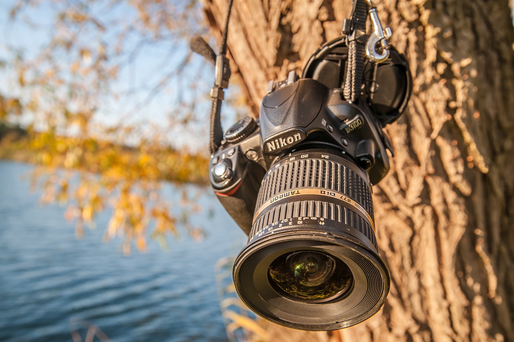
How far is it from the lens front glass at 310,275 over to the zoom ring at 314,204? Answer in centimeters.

4.8 centimeters

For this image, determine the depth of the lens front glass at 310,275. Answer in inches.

13.4 inches

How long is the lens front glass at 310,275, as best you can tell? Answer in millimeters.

49 millimeters

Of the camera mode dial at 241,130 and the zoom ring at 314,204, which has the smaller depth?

The zoom ring

